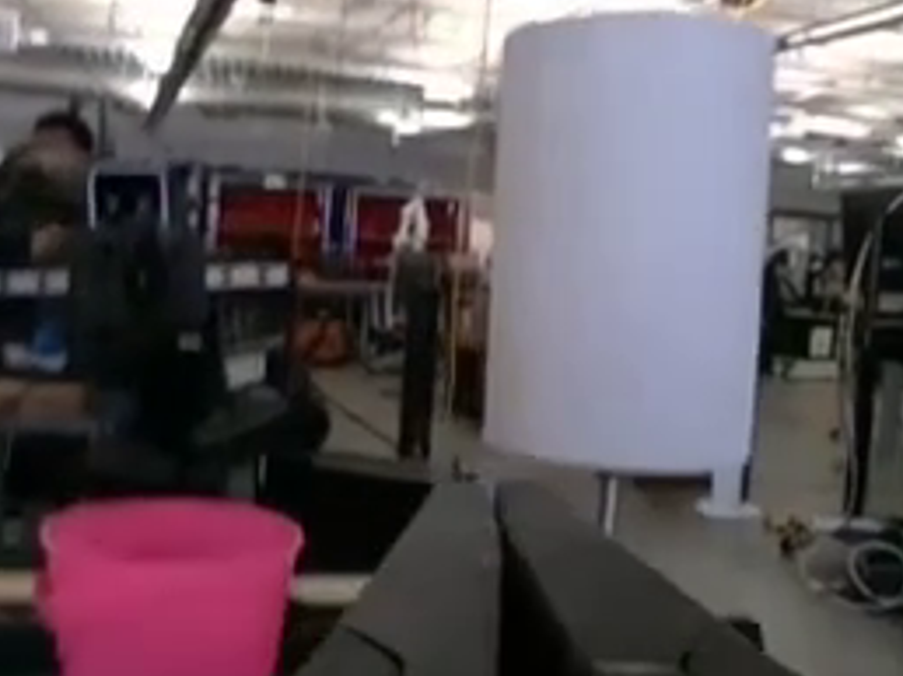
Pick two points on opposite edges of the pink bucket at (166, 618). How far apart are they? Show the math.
Physical span: about 12.1 cm
Opposite edges: (50, 632), (281, 632)
Span in pixels = 281 - 50 = 231 px
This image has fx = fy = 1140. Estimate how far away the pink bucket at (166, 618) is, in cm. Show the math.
Depth = focal length * physical span / span in pixels = 1140 * 12.1 / 231 = 59.7 cm
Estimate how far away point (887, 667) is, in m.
3.225
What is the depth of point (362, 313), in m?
5.100
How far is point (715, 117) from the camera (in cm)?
59.6
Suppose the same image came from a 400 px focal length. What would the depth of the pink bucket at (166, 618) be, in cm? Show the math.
Depth = focal length * physical span / span in pixels = 400 * 12.1 / 231 = 21.0 cm
